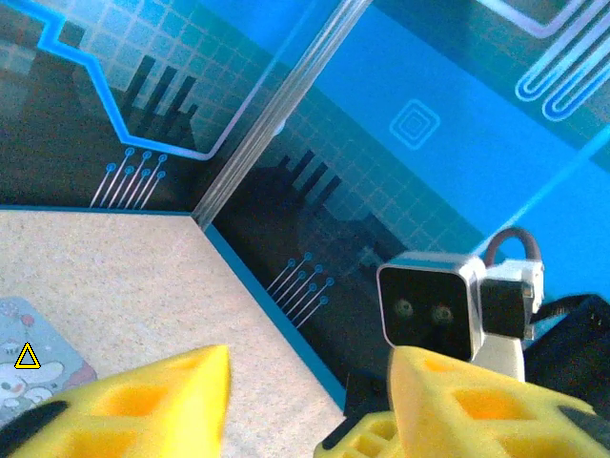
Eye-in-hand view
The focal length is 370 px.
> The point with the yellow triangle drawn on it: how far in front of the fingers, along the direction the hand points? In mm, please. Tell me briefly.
183 mm in the pointing direction.
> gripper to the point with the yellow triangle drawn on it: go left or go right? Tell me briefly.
Left.
